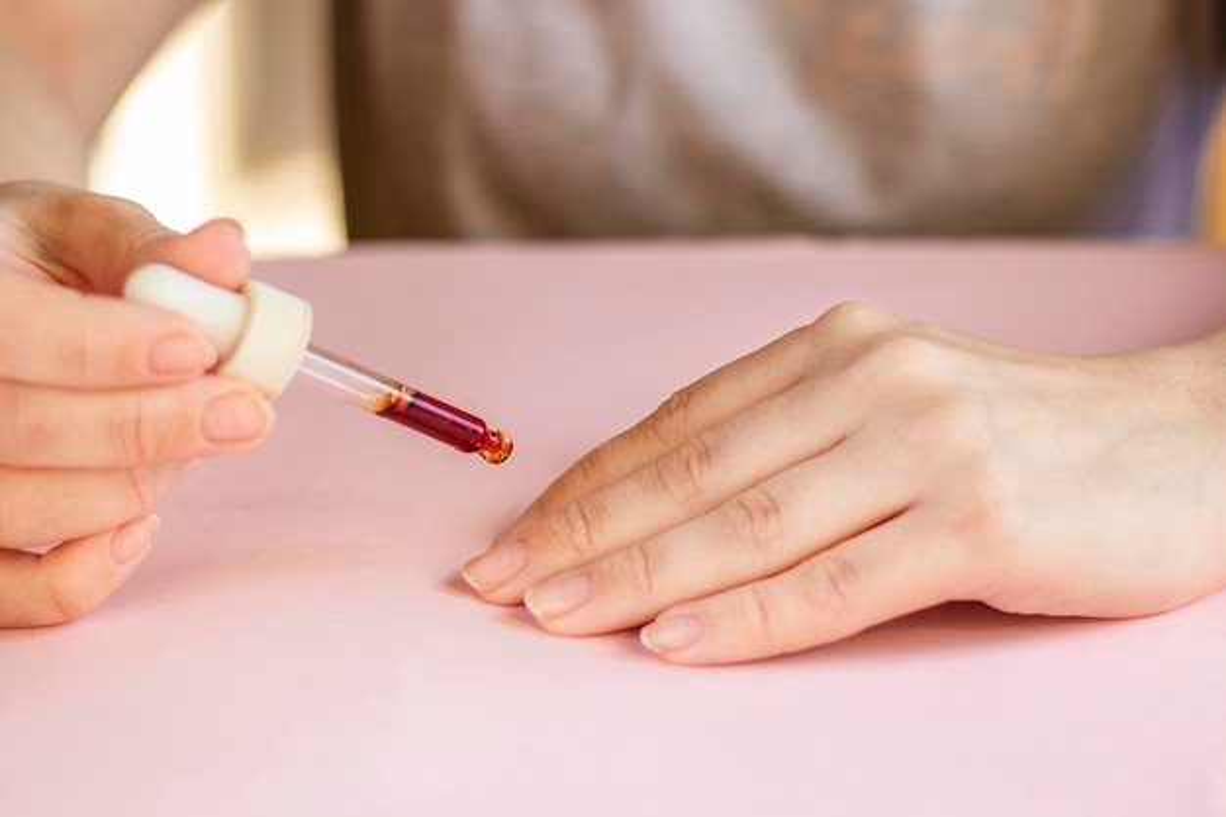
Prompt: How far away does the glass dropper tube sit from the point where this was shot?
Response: 525 mm

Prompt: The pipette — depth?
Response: 477 mm

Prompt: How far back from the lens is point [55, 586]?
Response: 507 mm

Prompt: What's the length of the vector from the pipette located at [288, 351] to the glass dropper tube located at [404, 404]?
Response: 53 mm

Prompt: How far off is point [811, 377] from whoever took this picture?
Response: 529 mm

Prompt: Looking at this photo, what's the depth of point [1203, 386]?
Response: 559 mm

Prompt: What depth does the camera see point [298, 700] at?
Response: 489 mm

